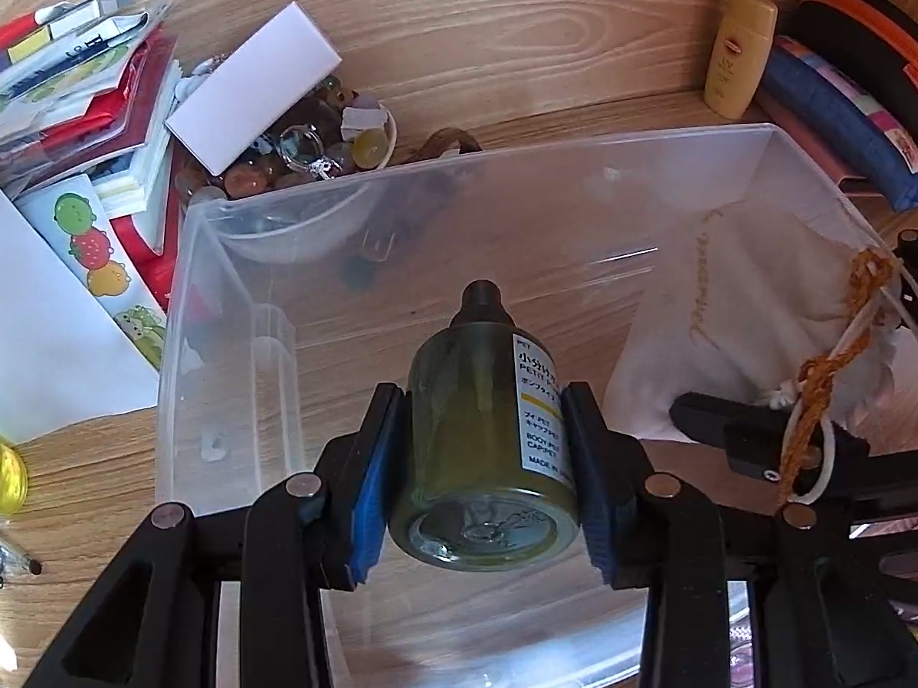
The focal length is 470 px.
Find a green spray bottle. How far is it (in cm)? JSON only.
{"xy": [476, 434], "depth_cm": 9.1}
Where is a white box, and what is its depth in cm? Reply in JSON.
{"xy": [254, 88], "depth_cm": 15.7}
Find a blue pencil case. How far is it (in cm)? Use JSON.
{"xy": [860, 127], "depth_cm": 23.1}
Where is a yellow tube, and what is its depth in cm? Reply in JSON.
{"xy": [741, 50], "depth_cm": 27.5}
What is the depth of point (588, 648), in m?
0.12
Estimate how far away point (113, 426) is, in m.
0.17
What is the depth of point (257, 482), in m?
0.14
